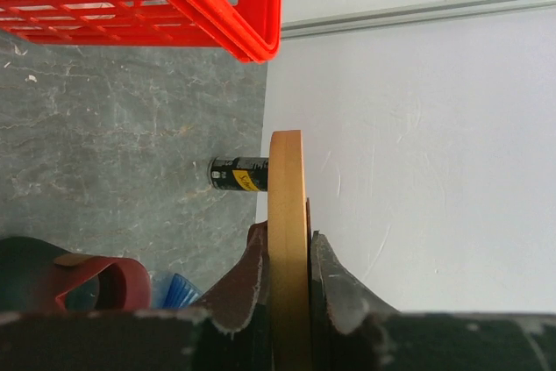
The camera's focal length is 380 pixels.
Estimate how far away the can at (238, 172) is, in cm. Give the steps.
Real size: about 5.3 cm
Edge pixels: (237, 190), (239, 157)
Size in pixels = sqrt((239 - 237)^2 + (190 - 157)^2) = 33 px
Distance from the camera = focal length * real size / size in pixels = 380 * 5.3 / 33 = 61.0 cm
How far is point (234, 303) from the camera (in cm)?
8.0
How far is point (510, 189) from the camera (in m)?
0.701
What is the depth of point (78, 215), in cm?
40.8
